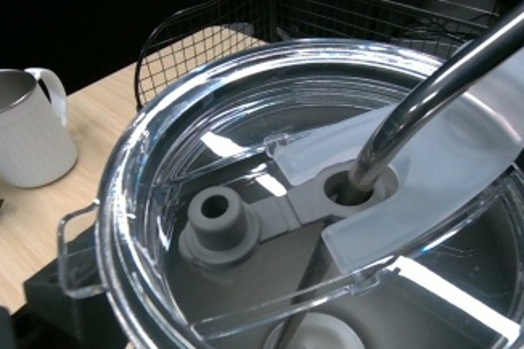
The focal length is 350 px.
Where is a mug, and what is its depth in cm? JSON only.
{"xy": [12, 124], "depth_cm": 33.4}
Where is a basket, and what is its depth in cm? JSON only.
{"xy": [214, 31], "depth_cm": 64.5}
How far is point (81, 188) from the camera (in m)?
0.39
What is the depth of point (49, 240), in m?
0.35
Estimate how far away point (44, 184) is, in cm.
39.3
